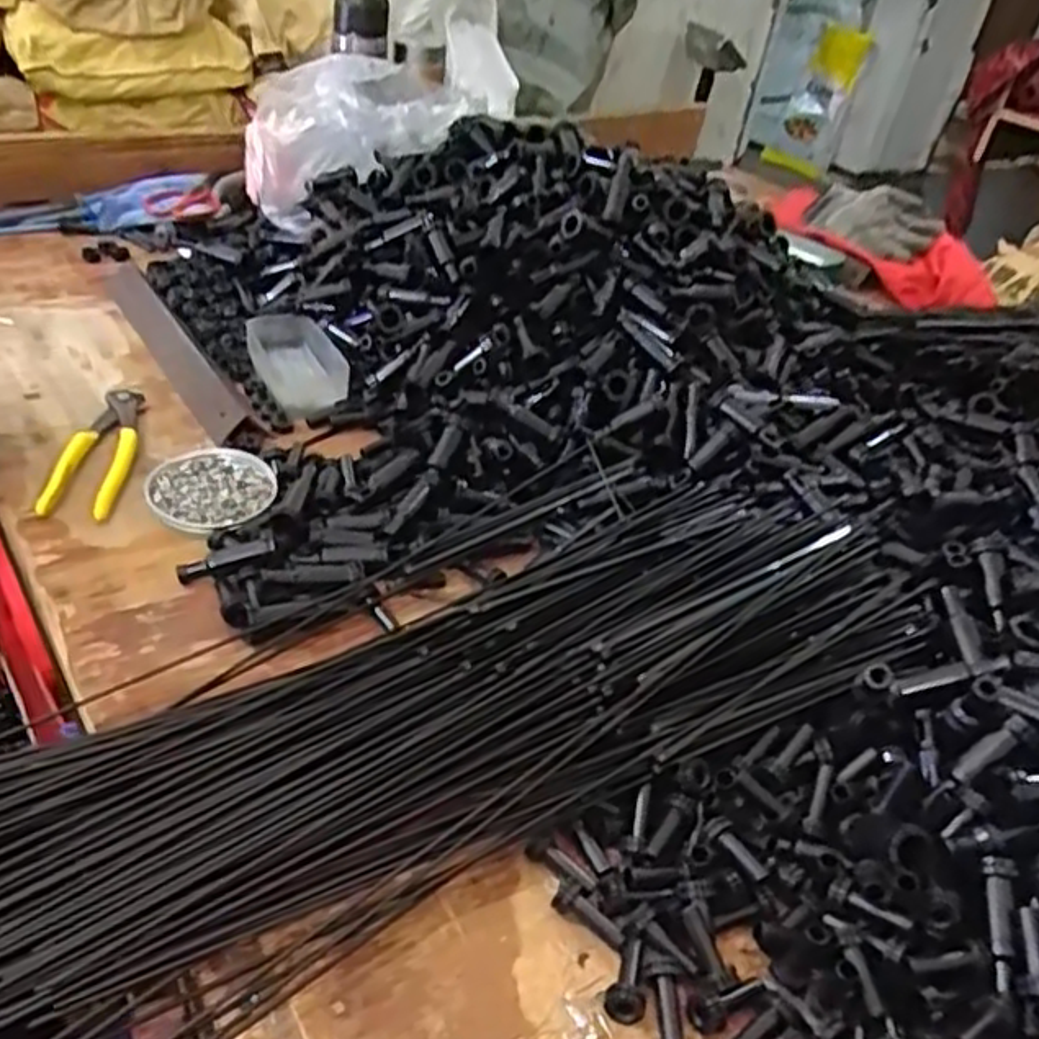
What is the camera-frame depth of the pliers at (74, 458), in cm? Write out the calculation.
Opposite edges: (111, 390), (47, 519)
Physical span across the line of sight ≈ 10.9 cm
Span in the image = sqrt((111 - 47)^2 + (519 - 390)^2) = 144 px
Focal length ≈ 960 px
Distance = focal length * physical span / span in the image = 960 * 10.9 / 144 = 72.7 cm
